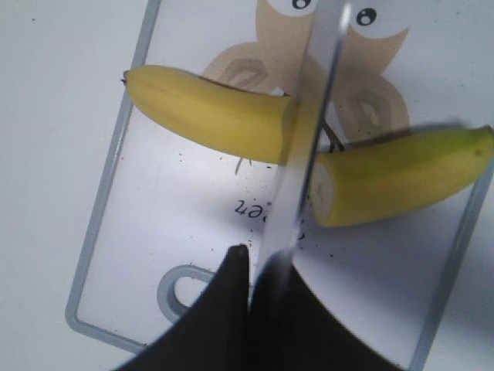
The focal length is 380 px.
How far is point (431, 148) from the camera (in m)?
0.179
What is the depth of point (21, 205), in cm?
25.5
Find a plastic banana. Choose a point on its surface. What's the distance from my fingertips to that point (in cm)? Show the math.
Where the fingertips would meet: at (255, 276), depth ≈ 12.0 cm
Plastic banana: at (394, 178), depth ≈ 18.1 cm
Ahead = object depth − fingertip depth = 18.1 − 12.0 = 6.1 cm
Right of the fingertips ≈ 6.7 cm
Down from the fingertips ≈ -3.1 cm
Total distance = √(ahead² + right² + down²) = √(6.1² + 6.7² + (-3.1)²) = 9.6 cm
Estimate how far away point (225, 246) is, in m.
0.236
